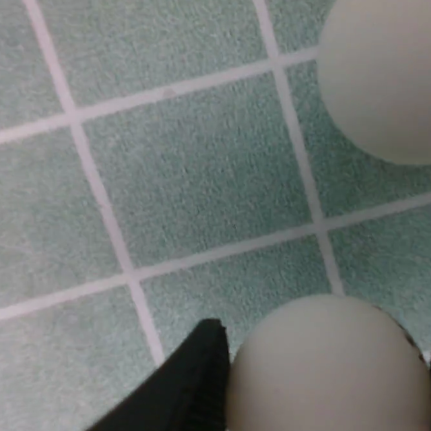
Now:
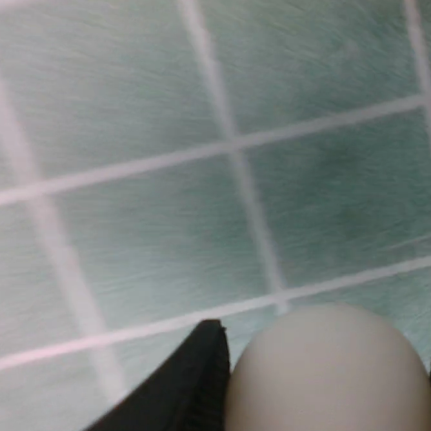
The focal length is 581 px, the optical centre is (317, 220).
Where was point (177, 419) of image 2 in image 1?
on the gripper
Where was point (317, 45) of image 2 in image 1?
out of view
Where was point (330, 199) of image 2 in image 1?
out of view
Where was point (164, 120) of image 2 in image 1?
out of view
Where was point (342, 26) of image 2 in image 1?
out of view
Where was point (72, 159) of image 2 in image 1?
out of view
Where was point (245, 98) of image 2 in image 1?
out of view
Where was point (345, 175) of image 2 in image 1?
out of view
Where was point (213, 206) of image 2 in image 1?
out of view
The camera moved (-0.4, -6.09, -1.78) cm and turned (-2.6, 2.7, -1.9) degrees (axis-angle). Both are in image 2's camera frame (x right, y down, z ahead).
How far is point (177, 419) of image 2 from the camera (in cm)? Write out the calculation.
In image 1: it moves with the camera, so can't triangulate
Depth by eye ≈ 8.2 cm
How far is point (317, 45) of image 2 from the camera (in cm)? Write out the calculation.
In image 1: out of view, so can't triangulate
Depth by eye ≈ 13.2 cm
